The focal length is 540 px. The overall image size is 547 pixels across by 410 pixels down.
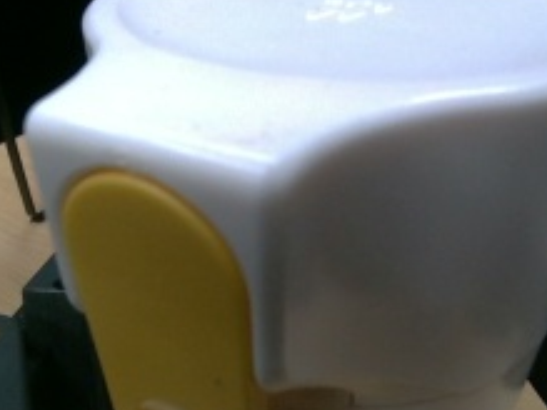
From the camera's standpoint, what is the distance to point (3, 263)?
361mm

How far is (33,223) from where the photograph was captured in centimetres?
40.2

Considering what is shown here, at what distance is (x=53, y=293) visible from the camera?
71mm

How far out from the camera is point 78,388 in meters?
0.074
